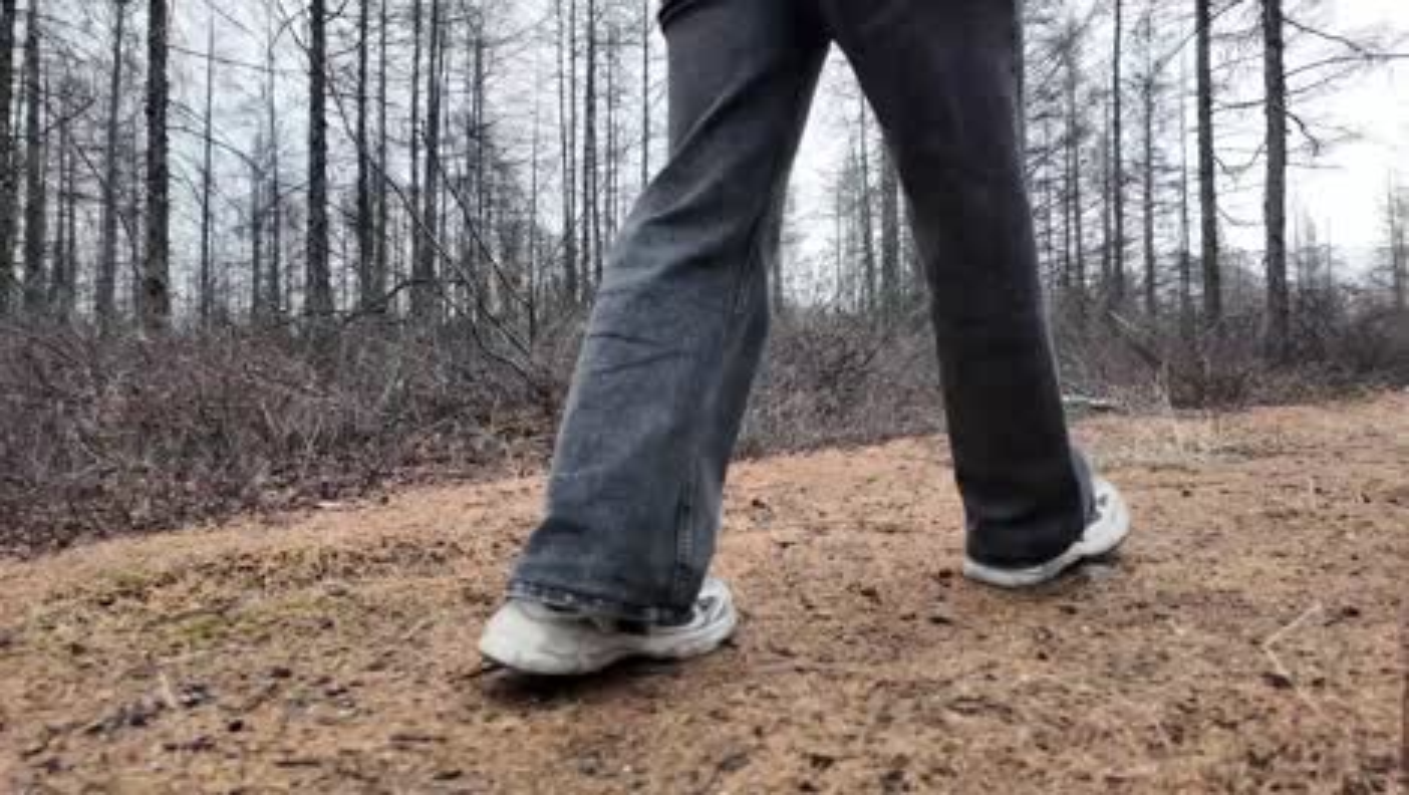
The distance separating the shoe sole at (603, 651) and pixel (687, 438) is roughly twenty-three centimetres.
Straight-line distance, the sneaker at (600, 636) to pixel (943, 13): seventy-two centimetres.
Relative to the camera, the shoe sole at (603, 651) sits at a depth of one hundred thirty-seven centimetres.
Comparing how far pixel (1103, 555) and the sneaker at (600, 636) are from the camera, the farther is pixel (1103, 555).
